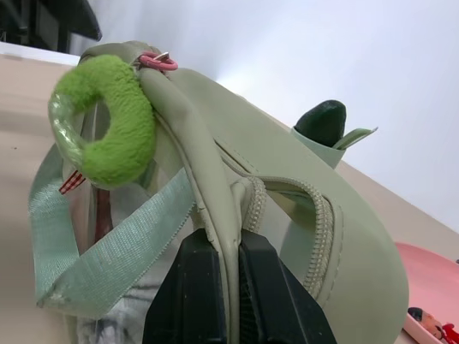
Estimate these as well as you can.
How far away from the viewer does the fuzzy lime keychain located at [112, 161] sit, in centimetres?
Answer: I'd estimate 12.4 centimetres.
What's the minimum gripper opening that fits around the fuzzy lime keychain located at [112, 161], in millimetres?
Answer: Roughly 41 millimetres.
